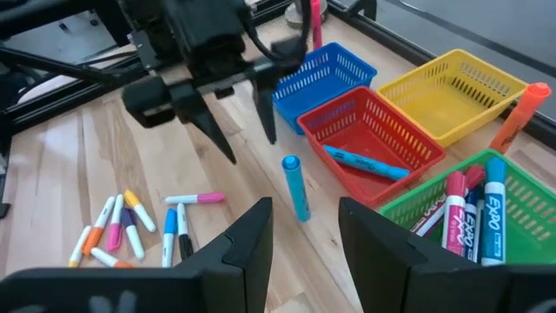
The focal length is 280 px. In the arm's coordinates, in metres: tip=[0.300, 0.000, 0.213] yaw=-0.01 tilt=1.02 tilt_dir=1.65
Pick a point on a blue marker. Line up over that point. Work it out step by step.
Blue marker: at (354, 160)
Where the gripper would land: (322, 309)
Offset right in the picture ≈ 0.058 m
Offset up in the picture ≈ 0.173 m
Picture right, in the arm's axes = (cos(yaw), sin(yaw)) = (cos(-0.01), sin(-0.01)) = (1.000, -0.010)
Picture up, in the arm's axes = (-sin(yaw), cos(yaw)) = (0.010, 1.000)
Move = offset right · picture right + offset up · picture up = 0.058 · (1.000, -0.010) + 0.173 · (0.010, 1.000) = (0.060, 0.172) m
Goal = tip + move = (0.300, 0.000) + (0.060, 0.172) = (0.360, 0.172) m
Length of the move = √(0.060² + 0.172²) = 0.182 m
Lined up to begin with (within 0.02 m)? 0.182 ≥ 0.02, so no
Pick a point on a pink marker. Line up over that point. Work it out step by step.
Pink marker: at (454, 216)
Where the gripper would land: (322, 309)
Offset right in the picture ≈ 0.134 m
Offset up in the picture ≈ 0.067 m
Picture right, in the arm's axes = (cos(yaw), sin(yaw)) = (cos(-0.01), sin(-0.01)) = (1.000, -0.010)
Picture up, in the arm's axes = (-sin(yaw), cos(yaw)) = (0.010, 1.000)
Move = offset right · picture right + offset up · picture up = 0.134 · (1.000, -0.010) + 0.067 · (0.010, 1.000) = (0.135, 0.066) m
Goal = tip + move = (0.300, 0.000) + (0.135, 0.066) = (0.435, 0.066) m
Length of the move = √(0.135² + 0.066²) = 0.150 m
Lined up to begin with (within 0.02 m)? 0.150 ≥ 0.02, so no
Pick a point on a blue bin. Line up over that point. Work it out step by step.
Blue bin: at (333, 72)
Where the gripper would land: (322, 309)
Offset right in the picture ≈ 0.054 m
Offset up in the picture ≈ 0.374 m
Picture right, in the arm's axes = (cos(yaw), sin(yaw)) = (cos(-0.01), sin(-0.01)) = (1.000, -0.010)
Picture up, in the arm's axes = (-sin(yaw), cos(yaw)) = (0.010, 1.000)
Move = offset right · picture right + offset up · picture up = 0.054 · (1.000, -0.010) + 0.374 · (0.010, 1.000) = (0.058, 0.373) m
Goal = tip + move = (0.300, 0.000) + (0.058, 0.373) = (0.358, 0.373) m
Length of the move = √(0.058² + 0.373²) = 0.377 m
Lined up to begin with (within 0.02 m)? 0.377 ≥ 0.02, so no
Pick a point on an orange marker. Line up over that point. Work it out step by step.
Orange marker: at (537, 91)
Where the gripper would land: (322, 309)
Offset right in the picture ≈ 0.223 m
Offset up in the picture ≈ 0.161 m
Picture right, in the arm's axes = (cos(yaw), sin(yaw)) = (cos(-0.01), sin(-0.01)) = (1.000, -0.010)
Picture up, in the arm's axes = (-sin(yaw), cos(yaw)) = (0.010, 1.000)
Move = offset right · picture right + offset up · picture up = 0.223 · (1.000, -0.010) + 0.161 · (0.010, 1.000) = (0.225, 0.159) m
Goal = tip + move = (0.300, 0.000) + (0.225, 0.159) = (0.525, 0.159) m
Length of the move = √(0.225² + 0.159²) = 0.276 m
Lined up to begin with (within 0.02 m)? 0.276 ≥ 0.02, so no
